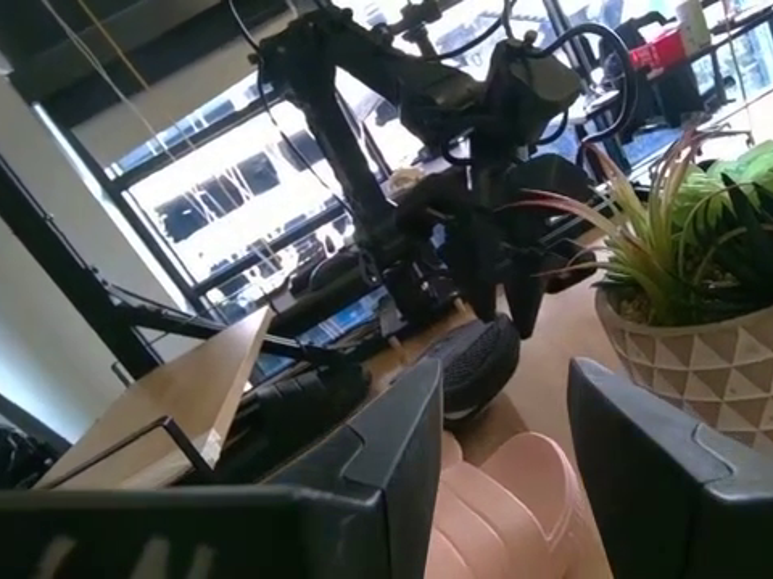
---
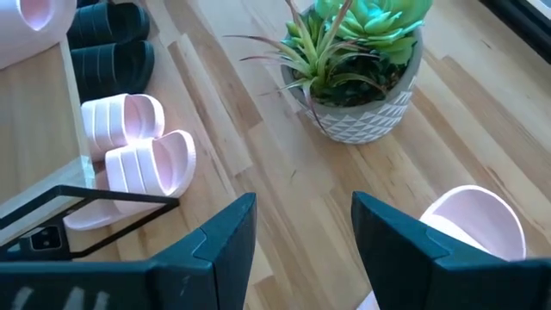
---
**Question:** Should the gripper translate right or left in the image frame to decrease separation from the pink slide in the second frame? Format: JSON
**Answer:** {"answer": "right"}

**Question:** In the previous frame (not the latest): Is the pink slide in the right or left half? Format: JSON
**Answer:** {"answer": "right"}

